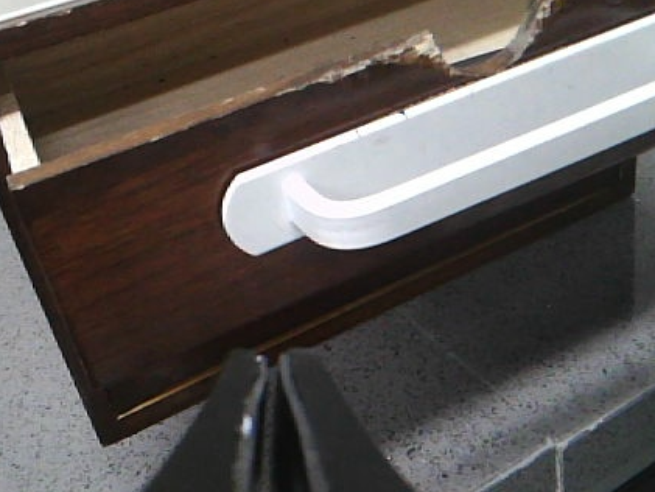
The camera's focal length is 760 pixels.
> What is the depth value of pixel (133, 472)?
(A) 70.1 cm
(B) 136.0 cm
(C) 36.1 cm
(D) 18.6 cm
C
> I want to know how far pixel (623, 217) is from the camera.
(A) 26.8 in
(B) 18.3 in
B
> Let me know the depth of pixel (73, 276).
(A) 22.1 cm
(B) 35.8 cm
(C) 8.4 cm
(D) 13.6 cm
A
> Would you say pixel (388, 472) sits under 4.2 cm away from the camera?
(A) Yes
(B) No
B
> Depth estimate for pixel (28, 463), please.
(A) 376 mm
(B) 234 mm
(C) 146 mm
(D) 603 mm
A
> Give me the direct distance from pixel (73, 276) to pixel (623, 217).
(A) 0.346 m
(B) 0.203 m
A
